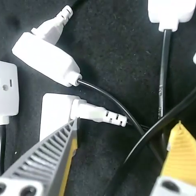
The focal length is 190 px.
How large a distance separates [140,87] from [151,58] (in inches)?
0.85

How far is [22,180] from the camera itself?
7.2cm

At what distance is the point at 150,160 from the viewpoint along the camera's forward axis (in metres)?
0.128

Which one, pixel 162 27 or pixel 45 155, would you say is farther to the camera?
pixel 162 27

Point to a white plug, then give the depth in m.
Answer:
(45,59), 0.135 m

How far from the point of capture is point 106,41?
0.482ft

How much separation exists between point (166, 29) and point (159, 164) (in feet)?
0.295

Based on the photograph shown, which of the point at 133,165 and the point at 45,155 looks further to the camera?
the point at 133,165

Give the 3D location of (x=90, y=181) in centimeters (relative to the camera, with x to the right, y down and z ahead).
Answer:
(-0.6, 6.3, 14.1)

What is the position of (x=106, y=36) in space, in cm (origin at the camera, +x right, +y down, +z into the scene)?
(0.7, -4.9, 14.7)

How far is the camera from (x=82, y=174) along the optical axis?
0.471 feet

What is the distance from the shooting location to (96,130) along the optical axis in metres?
0.143

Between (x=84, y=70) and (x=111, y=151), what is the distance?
6.6 cm

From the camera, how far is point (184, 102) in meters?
0.115

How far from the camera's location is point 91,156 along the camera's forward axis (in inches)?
5.60

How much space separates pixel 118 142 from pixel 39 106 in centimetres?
7.6

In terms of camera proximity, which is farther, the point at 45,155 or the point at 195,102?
the point at 195,102

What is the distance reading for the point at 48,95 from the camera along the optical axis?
13.1cm
